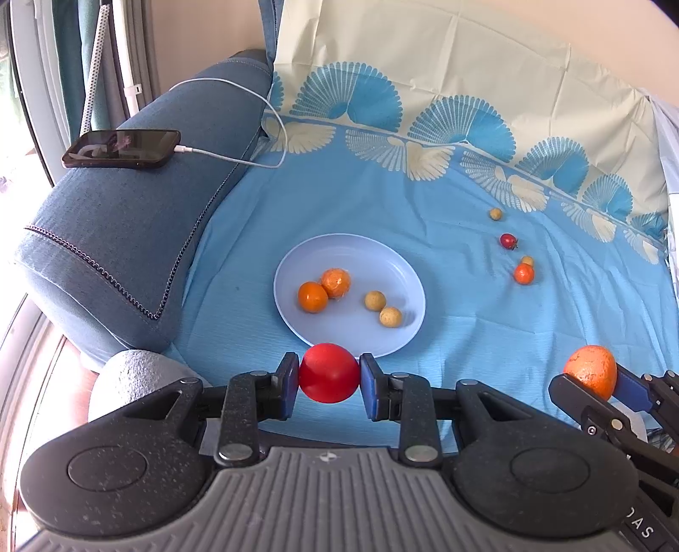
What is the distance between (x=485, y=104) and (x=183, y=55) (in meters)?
0.910

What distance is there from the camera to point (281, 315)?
35.8 centimetres

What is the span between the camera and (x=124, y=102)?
0.657 metres

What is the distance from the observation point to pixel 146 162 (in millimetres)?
301

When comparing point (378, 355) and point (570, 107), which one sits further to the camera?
point (570, 107)

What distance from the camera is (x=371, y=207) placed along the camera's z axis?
0.542 meters

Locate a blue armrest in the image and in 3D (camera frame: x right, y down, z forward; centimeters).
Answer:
(119,237), at (-21.6, -4.8, 26.7)

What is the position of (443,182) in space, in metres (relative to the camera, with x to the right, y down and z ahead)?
(0.241, -0.220, 0.626)

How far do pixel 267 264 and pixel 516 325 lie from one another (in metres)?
0.388

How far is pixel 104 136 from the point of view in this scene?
0.309 meters

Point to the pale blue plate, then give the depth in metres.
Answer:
(395,271), 0.445 metres

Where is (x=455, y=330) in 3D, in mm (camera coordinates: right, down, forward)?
(167, 63, 401)

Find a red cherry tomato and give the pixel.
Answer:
(507, 240)

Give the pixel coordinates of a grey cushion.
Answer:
(136,374)

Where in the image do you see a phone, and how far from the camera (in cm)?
(121, 148), 30.2 cm

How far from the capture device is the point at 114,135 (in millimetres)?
314

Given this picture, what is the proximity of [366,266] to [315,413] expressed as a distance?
0.219m

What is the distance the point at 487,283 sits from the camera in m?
0.471

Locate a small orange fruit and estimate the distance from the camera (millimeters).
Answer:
(523, 273), 471 millimeters

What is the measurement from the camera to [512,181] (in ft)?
2.192

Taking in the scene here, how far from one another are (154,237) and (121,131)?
17.6cm

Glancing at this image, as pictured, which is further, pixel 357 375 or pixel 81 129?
pixel 81 129

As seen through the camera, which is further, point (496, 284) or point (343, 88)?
point (343, 88)
